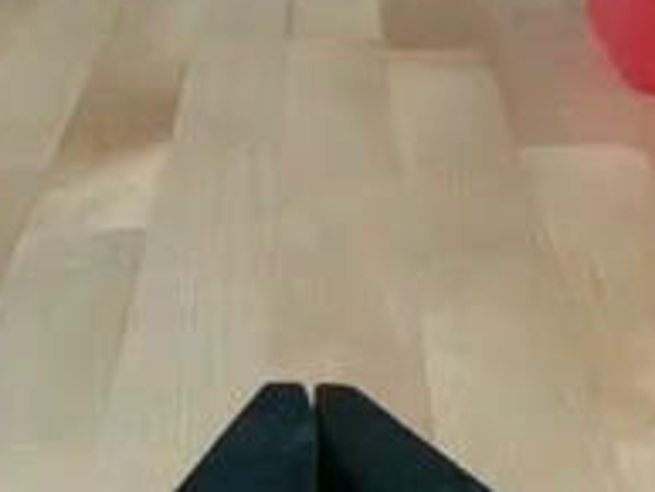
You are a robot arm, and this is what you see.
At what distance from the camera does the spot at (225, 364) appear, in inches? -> In camera coordinates, the spot at (225, 364) has a depth of 13.2 in.
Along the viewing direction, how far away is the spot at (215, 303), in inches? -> From the viewpoint of this photo, the spot at (215, 303) is 14.2 in away.
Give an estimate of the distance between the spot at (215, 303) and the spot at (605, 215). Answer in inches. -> The distance of the spot at (215, 303) from the spot at (605, 215) is about 5.9 in.
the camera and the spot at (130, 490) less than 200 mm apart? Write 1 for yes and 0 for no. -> 0
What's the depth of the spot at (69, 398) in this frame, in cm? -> The estimated depth of the spot at (69, 398) from the camera is 31.9 cm.
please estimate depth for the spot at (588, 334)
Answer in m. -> The spot at (588, 334) has a depth from the camera of 0.350 m.
